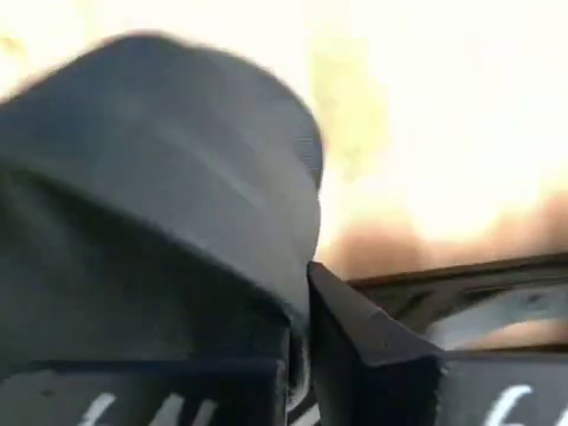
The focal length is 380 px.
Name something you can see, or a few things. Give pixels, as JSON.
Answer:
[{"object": "black slide", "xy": [115, 202]}]

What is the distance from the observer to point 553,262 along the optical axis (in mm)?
200

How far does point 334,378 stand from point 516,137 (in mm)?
161

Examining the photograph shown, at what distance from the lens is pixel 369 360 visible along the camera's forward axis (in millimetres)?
58

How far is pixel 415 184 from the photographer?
19.2 cm

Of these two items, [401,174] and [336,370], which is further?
[401,174]

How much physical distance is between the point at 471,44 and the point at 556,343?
166 mm

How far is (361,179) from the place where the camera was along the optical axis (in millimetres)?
192

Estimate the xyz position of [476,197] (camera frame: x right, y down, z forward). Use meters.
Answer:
(0.093, -0.008, 0.193)

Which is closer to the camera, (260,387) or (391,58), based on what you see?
(260,387)

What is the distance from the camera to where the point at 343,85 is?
17.6 centimetres

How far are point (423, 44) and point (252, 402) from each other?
0.564ft

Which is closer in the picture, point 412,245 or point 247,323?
point 247,323

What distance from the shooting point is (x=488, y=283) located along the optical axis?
7.63 inches

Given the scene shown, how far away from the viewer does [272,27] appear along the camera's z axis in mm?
168

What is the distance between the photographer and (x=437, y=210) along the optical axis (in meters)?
0.20

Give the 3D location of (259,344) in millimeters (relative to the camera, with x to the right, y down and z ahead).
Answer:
(-4, 21, 62)

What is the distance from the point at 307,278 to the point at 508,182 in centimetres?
14.3
